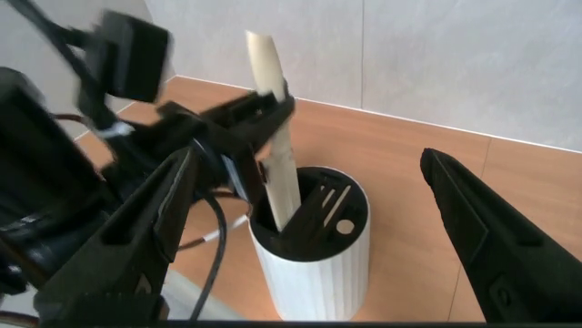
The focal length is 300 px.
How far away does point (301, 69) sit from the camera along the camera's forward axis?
867 mm

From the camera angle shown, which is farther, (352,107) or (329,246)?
(352,107)

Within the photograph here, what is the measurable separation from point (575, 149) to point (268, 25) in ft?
2.56

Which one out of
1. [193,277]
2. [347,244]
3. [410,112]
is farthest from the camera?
[410,112]

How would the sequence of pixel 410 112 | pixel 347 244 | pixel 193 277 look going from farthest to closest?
1. pixel 410 112
2. pixel 193 277
3. pixel 347 244

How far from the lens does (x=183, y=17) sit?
992mm

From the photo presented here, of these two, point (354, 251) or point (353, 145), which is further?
point (353, 145)

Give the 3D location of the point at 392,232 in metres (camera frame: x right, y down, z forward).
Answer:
(0.196, 0.134, 0.569)

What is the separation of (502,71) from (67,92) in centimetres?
114.8

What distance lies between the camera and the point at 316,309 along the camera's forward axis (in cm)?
37.9

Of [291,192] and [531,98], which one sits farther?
[531,98]

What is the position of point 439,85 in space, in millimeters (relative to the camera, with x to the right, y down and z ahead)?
(345, -179, 684)

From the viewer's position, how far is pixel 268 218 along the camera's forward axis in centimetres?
39.1

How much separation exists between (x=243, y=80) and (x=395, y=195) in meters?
0.65

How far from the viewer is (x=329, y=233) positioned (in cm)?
35.2

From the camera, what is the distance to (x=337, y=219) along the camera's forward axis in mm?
365

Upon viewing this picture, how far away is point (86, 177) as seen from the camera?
22.4 centimetres

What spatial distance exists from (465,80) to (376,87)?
202 mm

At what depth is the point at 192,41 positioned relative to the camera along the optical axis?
103.9cm

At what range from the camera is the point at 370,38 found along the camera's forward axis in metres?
0.70

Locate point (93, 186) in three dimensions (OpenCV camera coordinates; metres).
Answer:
(-0.152, 0.018, 0.228)

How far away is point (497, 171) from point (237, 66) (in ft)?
2.62

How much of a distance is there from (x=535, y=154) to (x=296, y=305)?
2.080 ft
